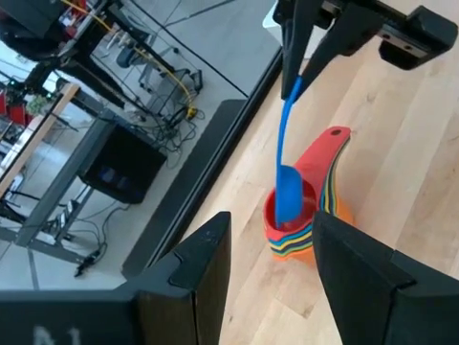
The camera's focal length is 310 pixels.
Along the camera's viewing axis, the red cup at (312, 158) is thirty-one centimetres out.
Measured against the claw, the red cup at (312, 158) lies right.
